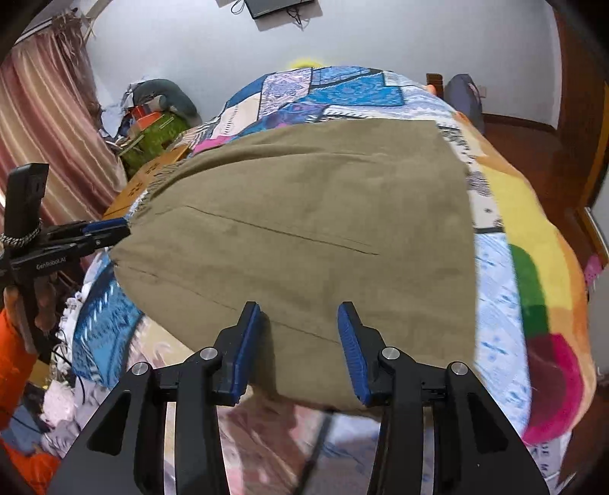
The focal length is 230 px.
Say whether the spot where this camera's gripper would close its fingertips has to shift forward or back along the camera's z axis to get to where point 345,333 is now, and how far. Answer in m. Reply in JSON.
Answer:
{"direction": "back", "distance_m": 0.032}

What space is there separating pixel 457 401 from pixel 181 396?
84 millimetres

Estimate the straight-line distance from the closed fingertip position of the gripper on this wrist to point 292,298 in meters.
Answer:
0.012

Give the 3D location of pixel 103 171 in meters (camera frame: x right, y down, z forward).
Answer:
(-1.461, -0.608, 1.242)

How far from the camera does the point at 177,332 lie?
0.124m

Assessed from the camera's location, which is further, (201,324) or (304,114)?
(304,114)

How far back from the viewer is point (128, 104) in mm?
1192

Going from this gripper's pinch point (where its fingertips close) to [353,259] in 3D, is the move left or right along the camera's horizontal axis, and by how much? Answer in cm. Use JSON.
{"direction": "right", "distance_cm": 3.4}

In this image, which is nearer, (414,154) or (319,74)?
(414,154)

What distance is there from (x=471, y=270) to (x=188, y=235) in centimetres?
21.1

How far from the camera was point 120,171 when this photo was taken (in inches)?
52.83

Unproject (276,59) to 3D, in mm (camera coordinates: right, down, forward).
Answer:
(-136, -1261, 1145)

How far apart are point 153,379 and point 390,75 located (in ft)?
2.359

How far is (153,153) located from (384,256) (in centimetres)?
172.0

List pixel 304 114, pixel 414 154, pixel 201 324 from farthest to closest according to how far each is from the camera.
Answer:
pixel 304 114 → pixel 414 154 → pixel 201 324

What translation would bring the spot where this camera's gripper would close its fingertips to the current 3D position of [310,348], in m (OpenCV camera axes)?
(0.006, 0.013, -0.015)

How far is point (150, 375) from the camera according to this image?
0.061 metres

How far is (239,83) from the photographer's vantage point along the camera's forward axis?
130.1cm

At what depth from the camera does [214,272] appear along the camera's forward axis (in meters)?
0.144

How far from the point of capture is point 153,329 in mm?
128

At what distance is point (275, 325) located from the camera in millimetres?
124

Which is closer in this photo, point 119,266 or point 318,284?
point 318,284

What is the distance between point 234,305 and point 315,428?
3.31 inches

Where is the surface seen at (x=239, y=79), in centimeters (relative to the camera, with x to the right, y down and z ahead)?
(-40.0, -120.4, 127.4)

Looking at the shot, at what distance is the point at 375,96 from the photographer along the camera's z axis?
414 mm

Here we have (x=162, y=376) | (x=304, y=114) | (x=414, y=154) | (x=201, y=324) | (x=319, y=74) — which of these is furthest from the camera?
(x=319, y=74)

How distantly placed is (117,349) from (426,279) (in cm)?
22.3
